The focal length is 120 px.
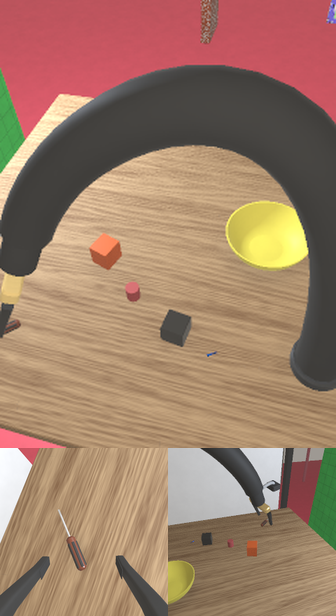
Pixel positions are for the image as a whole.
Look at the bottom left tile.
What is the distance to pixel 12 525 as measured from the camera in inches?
9.06

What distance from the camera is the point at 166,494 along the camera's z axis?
0.630 feet

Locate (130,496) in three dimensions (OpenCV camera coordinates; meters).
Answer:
(0.075, -0.057, 0.201)

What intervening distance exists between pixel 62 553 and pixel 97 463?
16.7 centimetres

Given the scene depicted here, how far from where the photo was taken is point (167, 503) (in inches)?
7.49

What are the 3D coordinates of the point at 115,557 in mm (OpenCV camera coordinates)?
(49, 40, 193)

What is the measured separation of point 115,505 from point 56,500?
0.103 m

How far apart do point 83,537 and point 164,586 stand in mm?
139

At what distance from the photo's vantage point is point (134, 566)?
18.6cm

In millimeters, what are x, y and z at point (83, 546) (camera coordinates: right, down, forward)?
(-1, 24, 203)

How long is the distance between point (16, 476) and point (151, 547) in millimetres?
460

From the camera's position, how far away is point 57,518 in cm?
21.7

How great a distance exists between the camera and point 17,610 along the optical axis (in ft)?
0.681

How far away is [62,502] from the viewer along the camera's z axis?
0.721 feet

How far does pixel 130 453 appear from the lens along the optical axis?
0.210 m

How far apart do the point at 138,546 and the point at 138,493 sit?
0.085m

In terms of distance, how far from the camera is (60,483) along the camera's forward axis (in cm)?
22.5
